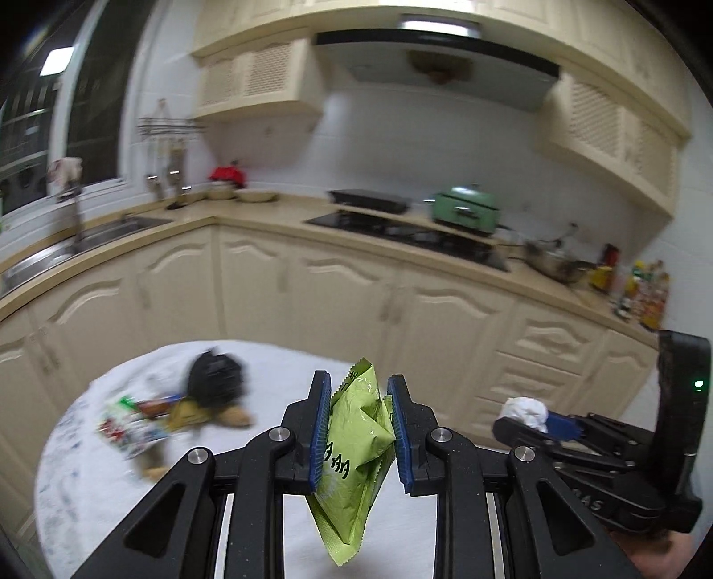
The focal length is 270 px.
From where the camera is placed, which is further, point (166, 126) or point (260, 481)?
point (166, 126)

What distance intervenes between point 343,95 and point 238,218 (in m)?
0.895

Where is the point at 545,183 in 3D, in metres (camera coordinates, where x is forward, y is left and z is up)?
(1.074, -0.914, 0.638)

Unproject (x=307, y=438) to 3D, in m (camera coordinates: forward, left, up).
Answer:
(0.085, 0.017, -0.041)

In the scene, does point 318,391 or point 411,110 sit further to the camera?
point 411,110

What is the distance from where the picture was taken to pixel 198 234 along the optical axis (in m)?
1.017

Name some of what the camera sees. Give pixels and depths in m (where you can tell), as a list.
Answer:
- round white table (112, 499)
- crumpled green snack wrapper (357, 450): 0.098 m

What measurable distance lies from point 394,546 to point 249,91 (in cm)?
170.2

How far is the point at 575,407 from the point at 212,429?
131.7 centimetres

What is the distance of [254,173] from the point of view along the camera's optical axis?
5.004 feet

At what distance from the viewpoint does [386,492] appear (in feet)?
0.836

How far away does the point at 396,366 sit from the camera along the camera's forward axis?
44.37 inches

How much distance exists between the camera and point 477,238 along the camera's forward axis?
3.123 feet

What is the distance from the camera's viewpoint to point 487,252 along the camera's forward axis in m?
0.960

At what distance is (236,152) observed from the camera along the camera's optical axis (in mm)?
1494

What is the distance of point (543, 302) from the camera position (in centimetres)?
80.5

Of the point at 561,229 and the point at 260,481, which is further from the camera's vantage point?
the point at 561,229

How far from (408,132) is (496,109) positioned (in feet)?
1.546
